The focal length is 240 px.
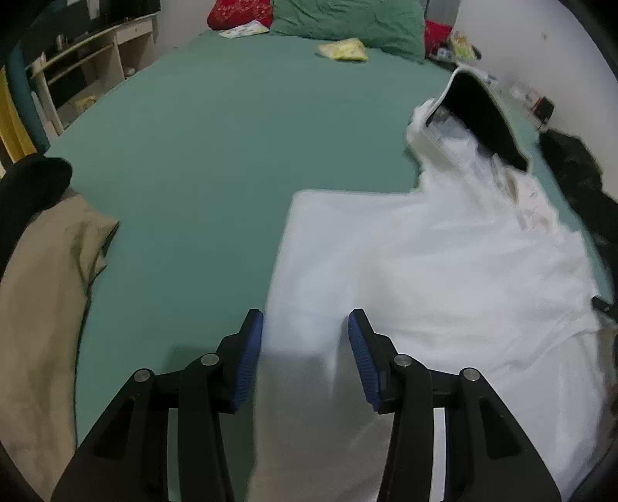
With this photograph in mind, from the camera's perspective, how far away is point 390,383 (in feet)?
0.220

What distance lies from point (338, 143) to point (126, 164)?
0.220 m

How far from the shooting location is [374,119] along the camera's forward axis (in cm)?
25.3

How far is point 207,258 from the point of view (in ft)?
0.456

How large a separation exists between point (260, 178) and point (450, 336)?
0.574 feet

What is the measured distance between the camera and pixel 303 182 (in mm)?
178

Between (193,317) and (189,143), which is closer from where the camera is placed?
(193,317)

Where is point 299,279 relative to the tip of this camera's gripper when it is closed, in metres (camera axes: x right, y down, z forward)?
(-0.004, -0.019, 0.005)

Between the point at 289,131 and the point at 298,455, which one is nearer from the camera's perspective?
the point at 298,455

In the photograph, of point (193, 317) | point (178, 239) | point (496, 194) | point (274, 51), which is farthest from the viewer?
point (274, 51)

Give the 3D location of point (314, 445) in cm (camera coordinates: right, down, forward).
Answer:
(0.4, 9.6, 9.0)

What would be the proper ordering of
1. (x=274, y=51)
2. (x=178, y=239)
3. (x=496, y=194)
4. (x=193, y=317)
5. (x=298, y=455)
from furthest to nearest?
(x=274, y=51)
(x=496, y=194)
(x=178, y=239)
(x=193, y=317)
(x=298, y=455)

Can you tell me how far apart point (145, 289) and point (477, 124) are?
0.415 meters

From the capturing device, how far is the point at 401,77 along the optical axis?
402 mm

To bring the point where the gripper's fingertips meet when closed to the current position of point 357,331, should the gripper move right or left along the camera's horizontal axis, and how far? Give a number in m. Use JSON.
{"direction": "right", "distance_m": 0.023}

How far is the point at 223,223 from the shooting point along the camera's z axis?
15.3 centimetres

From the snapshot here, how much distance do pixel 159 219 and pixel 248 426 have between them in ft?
0.488

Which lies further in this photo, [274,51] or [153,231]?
[274,51]

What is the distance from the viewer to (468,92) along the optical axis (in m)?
0.205

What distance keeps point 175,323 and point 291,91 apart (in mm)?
315

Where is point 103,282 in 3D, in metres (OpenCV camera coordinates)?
(-0.142, 0.021, 0.119)

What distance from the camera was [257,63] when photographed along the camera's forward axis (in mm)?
358

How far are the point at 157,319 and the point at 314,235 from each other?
11.1 cm

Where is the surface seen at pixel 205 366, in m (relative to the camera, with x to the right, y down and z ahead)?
(-0.035, 0.039, 0.070)

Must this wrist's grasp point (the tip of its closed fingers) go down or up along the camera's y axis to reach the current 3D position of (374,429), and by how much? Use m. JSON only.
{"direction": "down", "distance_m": 0.058}

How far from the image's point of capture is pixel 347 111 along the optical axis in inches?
10.05

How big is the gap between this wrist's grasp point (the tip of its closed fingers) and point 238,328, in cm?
3.9
